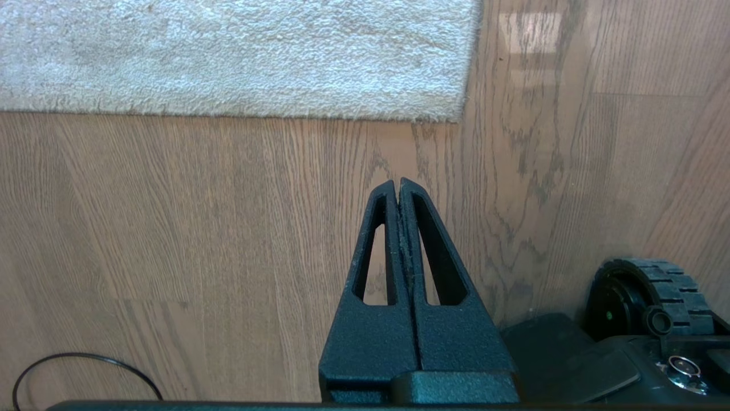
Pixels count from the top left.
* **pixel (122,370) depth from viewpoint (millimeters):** 636
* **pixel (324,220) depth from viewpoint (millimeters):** 498
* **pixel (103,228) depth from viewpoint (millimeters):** 517
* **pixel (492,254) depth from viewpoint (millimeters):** 513
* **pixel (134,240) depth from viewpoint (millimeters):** 523
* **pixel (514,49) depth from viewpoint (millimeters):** 402
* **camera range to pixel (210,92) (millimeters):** 422
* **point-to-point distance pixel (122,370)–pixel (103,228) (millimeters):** 284
